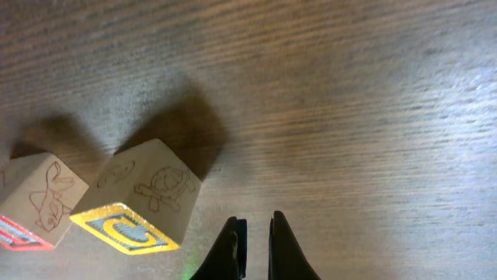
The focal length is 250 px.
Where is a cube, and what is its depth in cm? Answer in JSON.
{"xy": [133, 209], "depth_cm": 7.9}
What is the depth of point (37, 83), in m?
0.087
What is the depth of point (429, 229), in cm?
11.3
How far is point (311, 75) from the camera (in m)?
0.072
